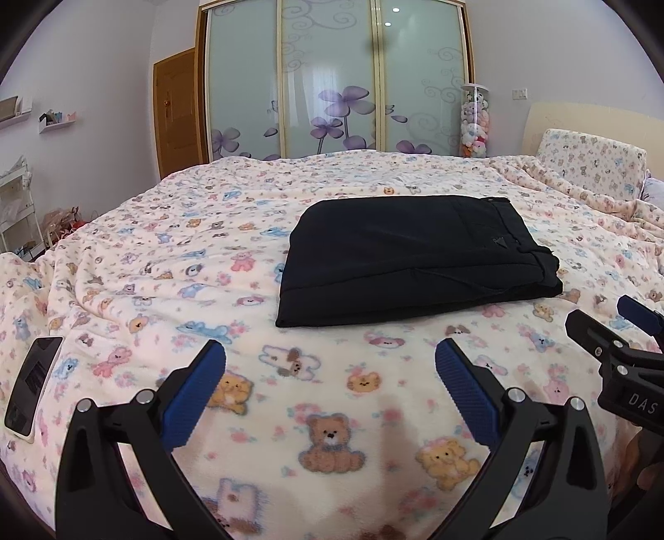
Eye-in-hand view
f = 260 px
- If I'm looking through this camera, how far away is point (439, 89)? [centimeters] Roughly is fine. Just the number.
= 171
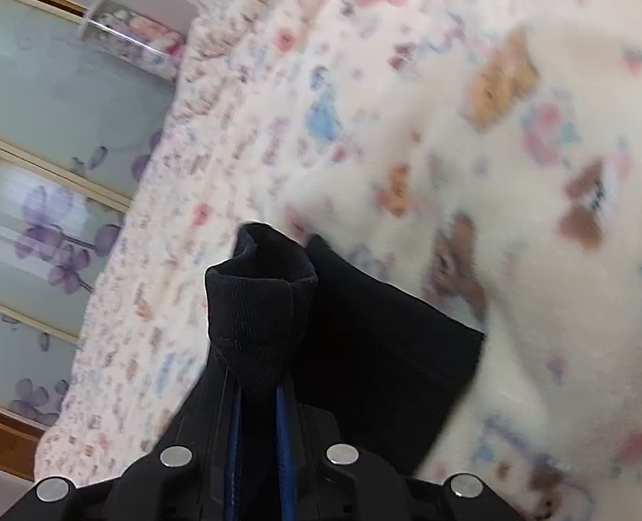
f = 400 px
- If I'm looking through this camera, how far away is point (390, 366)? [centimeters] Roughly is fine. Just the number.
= 13
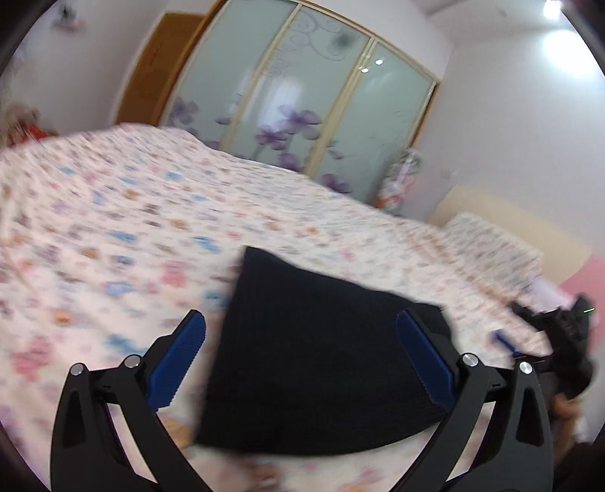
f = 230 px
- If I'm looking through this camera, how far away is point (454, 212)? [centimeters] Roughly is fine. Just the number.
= 137
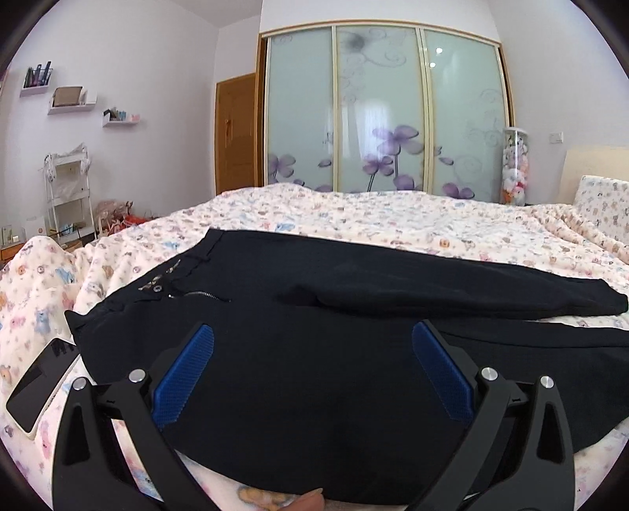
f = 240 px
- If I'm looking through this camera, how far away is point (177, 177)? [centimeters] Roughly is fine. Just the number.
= 244
